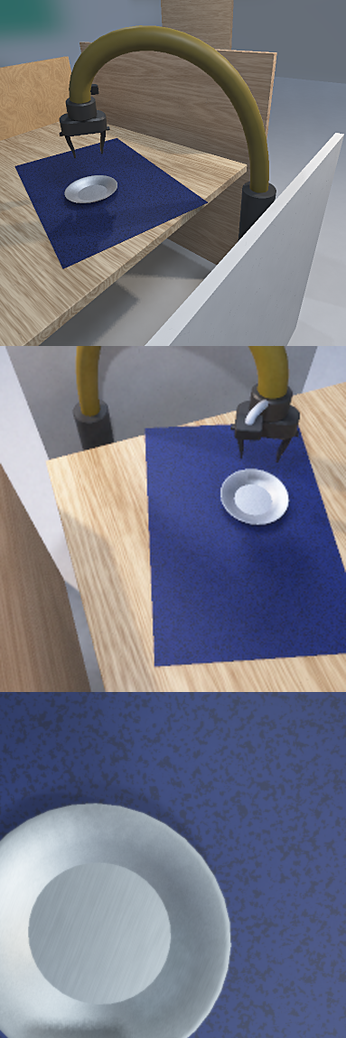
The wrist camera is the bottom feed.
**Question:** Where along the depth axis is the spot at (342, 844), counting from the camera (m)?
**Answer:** 0.262 m.

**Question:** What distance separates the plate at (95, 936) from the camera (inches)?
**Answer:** 10.5 in.

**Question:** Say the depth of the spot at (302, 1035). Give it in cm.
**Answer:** 27.2 cm.

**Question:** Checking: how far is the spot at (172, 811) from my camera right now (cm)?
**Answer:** 26.3 cm.

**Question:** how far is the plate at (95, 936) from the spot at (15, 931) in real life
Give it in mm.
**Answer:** 46 mm.

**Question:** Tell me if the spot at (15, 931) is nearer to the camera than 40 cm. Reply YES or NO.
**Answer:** YES.

